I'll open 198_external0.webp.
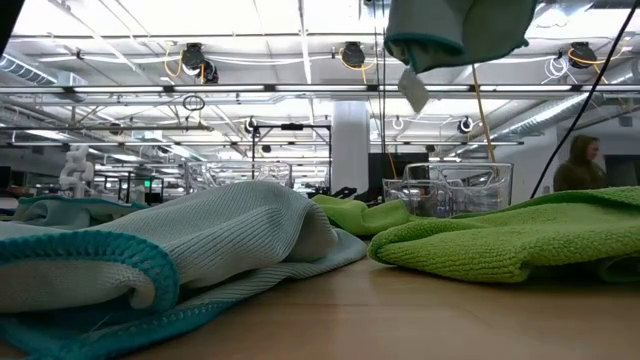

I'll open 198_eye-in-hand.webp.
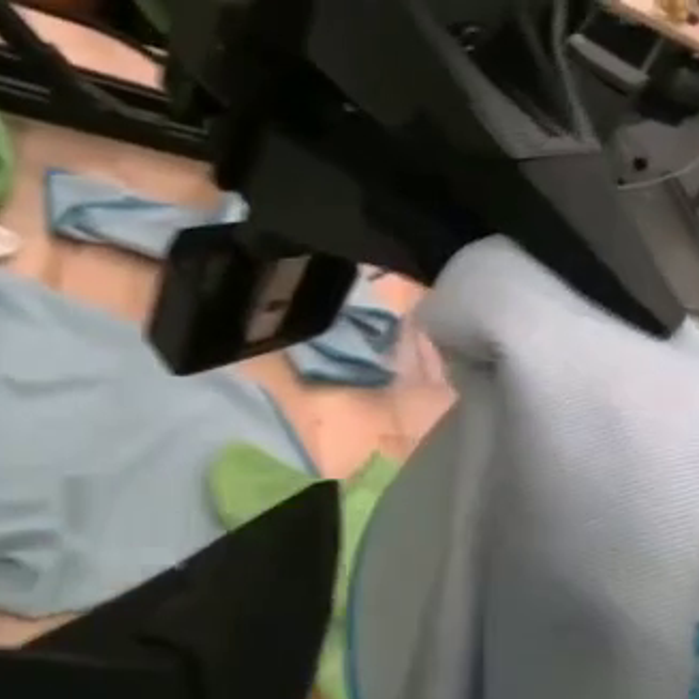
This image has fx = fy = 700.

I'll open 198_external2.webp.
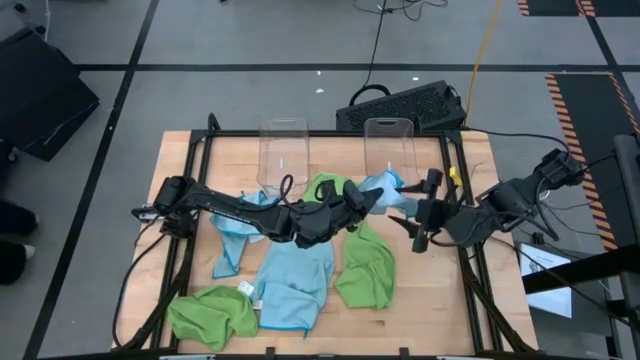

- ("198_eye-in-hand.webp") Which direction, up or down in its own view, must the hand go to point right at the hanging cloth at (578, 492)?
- Up.
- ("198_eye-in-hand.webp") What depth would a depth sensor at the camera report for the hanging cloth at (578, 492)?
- Around 8.8 centimetres.
